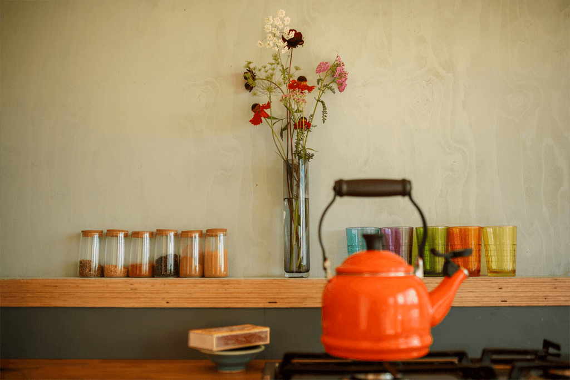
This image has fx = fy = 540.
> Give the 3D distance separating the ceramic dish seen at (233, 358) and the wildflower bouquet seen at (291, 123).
Approximately 42.8 centimeters.
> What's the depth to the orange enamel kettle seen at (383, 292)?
Close to 66.3 centimeters.
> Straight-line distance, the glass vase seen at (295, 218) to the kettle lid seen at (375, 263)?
I get 26.3 centimeters.
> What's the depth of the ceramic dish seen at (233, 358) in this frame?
Maybe 78.9 centimeters.
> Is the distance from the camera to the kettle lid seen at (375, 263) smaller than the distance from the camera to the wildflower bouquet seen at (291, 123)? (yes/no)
Yes.
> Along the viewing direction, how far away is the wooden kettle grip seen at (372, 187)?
Roughly 72.4 centimeters from the viewpoint.
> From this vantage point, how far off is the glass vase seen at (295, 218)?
92.8 centimeters.
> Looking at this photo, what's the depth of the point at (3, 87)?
Somewhere near 102.6 centimeters.
